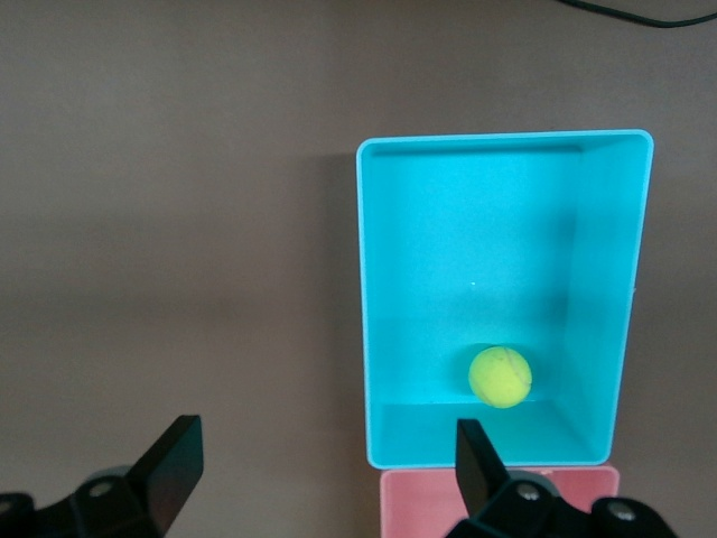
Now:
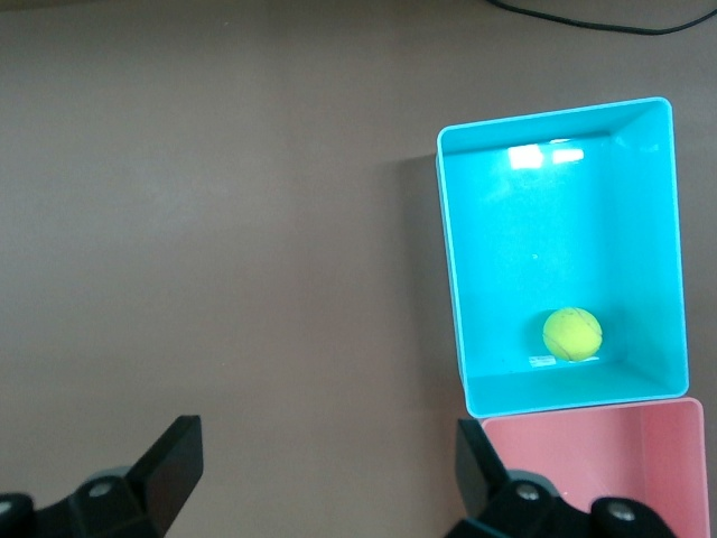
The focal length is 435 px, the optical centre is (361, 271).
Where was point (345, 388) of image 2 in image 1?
[249, 404]
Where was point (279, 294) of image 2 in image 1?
[176, 298]
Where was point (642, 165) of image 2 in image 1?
[609, 202]
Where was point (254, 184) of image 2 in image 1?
[146, 166]
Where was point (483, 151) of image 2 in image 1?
[428, 155]
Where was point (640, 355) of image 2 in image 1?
[569, 403]
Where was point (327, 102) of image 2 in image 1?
[239, 70]
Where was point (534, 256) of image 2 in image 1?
[473, 283]
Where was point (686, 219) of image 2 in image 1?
[649, 258]
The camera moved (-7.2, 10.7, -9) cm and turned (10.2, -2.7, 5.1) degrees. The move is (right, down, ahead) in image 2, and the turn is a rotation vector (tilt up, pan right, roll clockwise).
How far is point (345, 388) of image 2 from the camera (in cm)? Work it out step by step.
In image 1: (249, 404)
Lens distortion: small
Corrected for the turn = (249, 404) rotated by (-10.2, 2.7, -5.1) degrees = (280, 502)
Shift in y = 502 - 388 = 114 px
Pixels from centre = 502 - 271 = 231 px
Depth = (focal length · move down - pixels from centre · move ahead) / shift = (435 · 10.7 - 231 · (-9)) / 114 = (4654.5 - (-2079)) / 114 = 6733.5 / 114 = 59.1 cm
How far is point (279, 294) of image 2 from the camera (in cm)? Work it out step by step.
In image 1: (176, 298)
Lens distortion: small
Corrected for the turn = (176, 298) rotated by (-10.2, 2.7, -5.1) degrees = (201, 392)
Shift in y = 392 - 294 = 98 px
Pixels from centre = 392 - 271 = 121 px
Depth = (focal length · move down - pixels from centre · move ahead) / shift = (435 · 10.7 - 121 · (-9)) / 98 = (4654.5 - (-1089)) / 98 = 5743.5 / 98 = 58.6 cm
